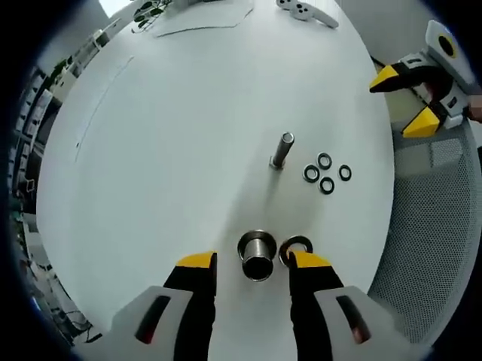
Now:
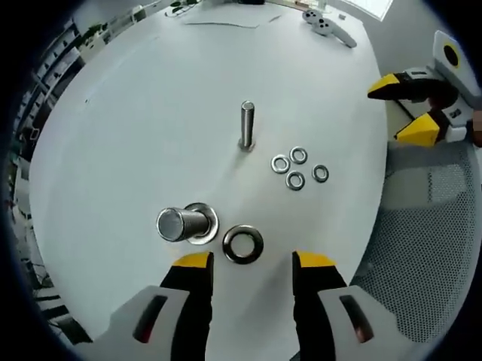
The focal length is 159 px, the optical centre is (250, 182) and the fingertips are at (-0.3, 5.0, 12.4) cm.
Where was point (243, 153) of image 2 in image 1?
[277, 172]
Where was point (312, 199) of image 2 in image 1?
[343, 199]
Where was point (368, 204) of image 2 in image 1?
[385, 190]
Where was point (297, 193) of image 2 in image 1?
[330, 196]
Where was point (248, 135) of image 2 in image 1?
[283, 157]
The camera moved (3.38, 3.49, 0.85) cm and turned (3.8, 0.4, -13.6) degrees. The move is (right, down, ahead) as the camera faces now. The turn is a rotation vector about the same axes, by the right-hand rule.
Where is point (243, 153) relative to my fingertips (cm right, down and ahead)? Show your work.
Same point in image 1: (277, 172)
Lens distortion: small
With the camera's turn undone = (277, 172) rotated by (-3.8, -0.4, 13.6) degrees = (276, 189)
Shift in y = 189 - 153 = 36 px
Pixels from centre = 189 - 182 = 7 px
Depth = (focal length × move down - pixels from centre × move ahead) / shift = (159 × 3.49 - 7 × 0.85) / 36 = (554.91 - 5.95) / 36 = 548.96 / 36 = 15.2 cm
Right of the camera = (x - centre x) × depth / focal length = (243 - 250) × 15.2 / 159 = -0.7 cm
Down from the camera = (y - centre y) × depth / focal length = (153 - 182) × 15.2 / 159 = -2.8 cm
From the fingertips = (right, down, depth) - fingertips = (-0.7, -2.8, 15.2) - (-0.3, 5.0, 12.4) = (-0.4, -7.8, 2.8) cm
Between the fingers? no
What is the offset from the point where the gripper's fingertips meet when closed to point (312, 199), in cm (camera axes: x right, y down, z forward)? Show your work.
Same point in image 1: (343, 199)
Lens distortion: too large to triangulate
Estimated depth ≈ 14.8 cm
Right of the camera ≈ 6.2 cm
Down from the camera ≈ 1.7 cm
From the fingertips = (right, down, depth) - fingertips = (6.2, 1.7, 14.8) - (-0.3, 5.0, 12.4) = (6.5, -3.3, 2.4) cm
Between the fingers? no
